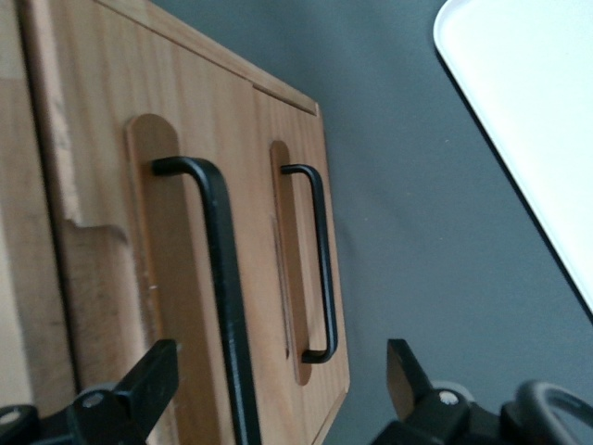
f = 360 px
Out of the spot at pixel <543, 107> and the long black handle at <223, 296>, closest to the camera is the long black handle at <223, 296>.
Comparing the spot at pixel <276, 431> with the spot at pixel <557, 131>, the object at greater depth is the spot at pixel <557, 131>.
The spot at pixel <278, 360> sits deeper in the scene than the spot at pixel <239, 429>, by 0.111 metres.
The spot at pixel <282, 357> is at a depth of 0.262 metres.
The actual distance between the spot at pixel <537, 20> and the long black handle at <223, 296> is close to 0.362 metres.
The estimated depth of the spot at pixel <537, 20> from the camera is 0.314 metres.
Between the spot at pixel <276, 431> and the spot at pixel <278, 360>, the distance is 0.046 metres.
Between the spot at pixel <239, 429> and the spot at pixel <282, 357>, the distance is 0.118 metres.
